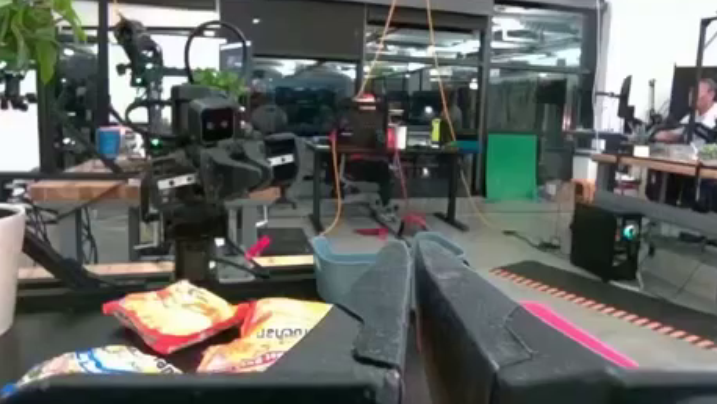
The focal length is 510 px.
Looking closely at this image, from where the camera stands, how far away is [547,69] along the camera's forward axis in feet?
18.167

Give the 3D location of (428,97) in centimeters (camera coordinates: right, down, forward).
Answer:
(72.0, -107.3, 520.1)

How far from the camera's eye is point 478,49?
17.238 feet

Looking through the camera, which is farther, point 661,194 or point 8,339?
point 661,194

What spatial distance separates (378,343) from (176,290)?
0.615 meters

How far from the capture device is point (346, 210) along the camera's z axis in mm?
5347

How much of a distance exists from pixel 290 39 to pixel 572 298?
10.677ft

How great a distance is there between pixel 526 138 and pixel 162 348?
5.631 metres

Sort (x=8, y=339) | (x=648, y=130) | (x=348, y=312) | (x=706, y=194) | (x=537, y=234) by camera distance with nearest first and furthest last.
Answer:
(x=348, y=312) → (x=8, y=339) → (x=706, y=194) → (x=648, y=130) → (x=537, y=234)

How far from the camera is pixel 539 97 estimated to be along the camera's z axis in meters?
5.597

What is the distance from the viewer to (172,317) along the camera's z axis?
0.583 meters

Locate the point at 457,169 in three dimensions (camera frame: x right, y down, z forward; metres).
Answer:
(1.068, -0.347, 5.438)

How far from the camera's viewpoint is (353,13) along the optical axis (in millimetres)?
4785

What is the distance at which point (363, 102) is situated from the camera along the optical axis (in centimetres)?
470.5

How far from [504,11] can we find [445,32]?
2.424ft

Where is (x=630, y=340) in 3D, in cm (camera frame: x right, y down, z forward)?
(139.0, 70.7, 257.9)

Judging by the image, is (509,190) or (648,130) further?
(509,190)

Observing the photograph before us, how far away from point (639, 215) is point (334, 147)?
2.606 metres

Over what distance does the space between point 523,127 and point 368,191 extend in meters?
1.899

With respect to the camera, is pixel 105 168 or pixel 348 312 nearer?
pixel 348 312

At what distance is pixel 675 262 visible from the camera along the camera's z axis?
3.447 meters

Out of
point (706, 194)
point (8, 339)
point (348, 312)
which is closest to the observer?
point (348, 312)

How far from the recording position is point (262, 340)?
53.0 centimetres
